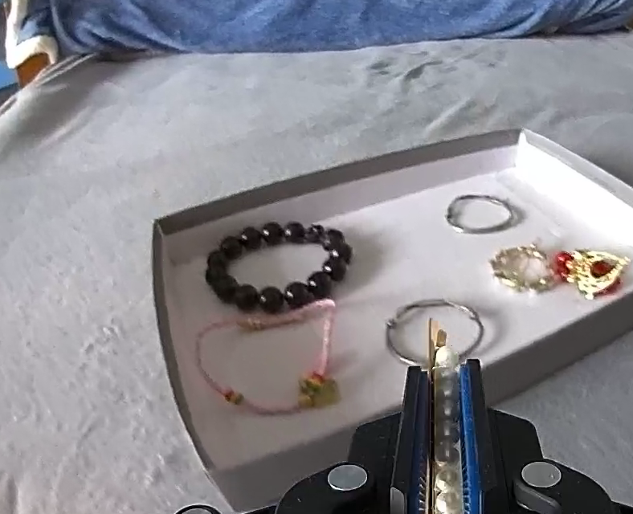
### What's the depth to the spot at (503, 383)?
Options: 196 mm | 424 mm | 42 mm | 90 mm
196 mm

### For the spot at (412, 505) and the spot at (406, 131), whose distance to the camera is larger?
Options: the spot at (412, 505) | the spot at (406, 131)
the spot at (406, 131)

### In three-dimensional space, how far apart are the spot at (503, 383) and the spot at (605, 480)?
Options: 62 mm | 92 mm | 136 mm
62 mm

